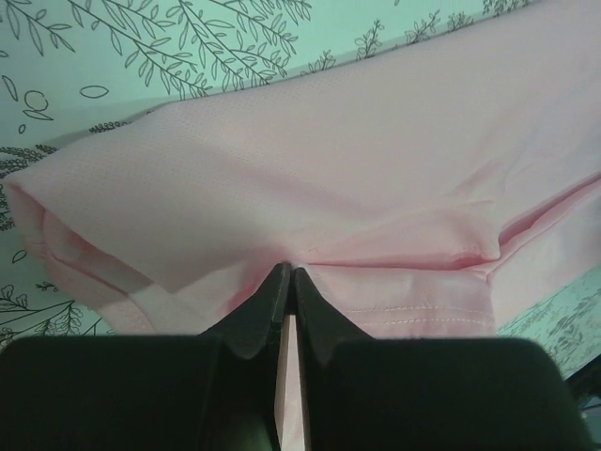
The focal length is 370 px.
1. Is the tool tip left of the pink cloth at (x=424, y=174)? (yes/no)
Yes.
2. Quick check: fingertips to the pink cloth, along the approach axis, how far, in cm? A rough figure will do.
Still 6 cm.
